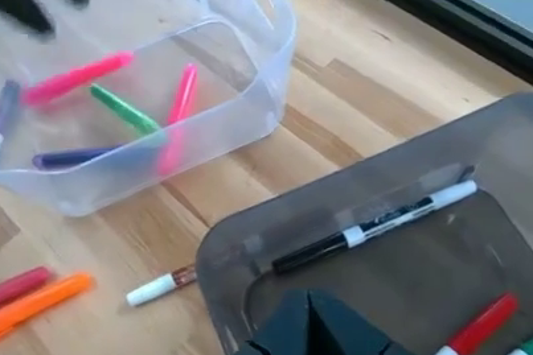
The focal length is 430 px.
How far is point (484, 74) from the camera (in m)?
0.308
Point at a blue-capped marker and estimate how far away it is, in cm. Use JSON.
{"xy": [5, 106], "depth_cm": 32.2}
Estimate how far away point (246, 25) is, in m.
0.341
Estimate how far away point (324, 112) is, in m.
0.306
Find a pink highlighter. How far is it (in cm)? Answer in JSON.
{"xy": [82, 75], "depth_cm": 33.2}
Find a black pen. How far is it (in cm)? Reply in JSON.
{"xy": [344, 240], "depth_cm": 25.8}
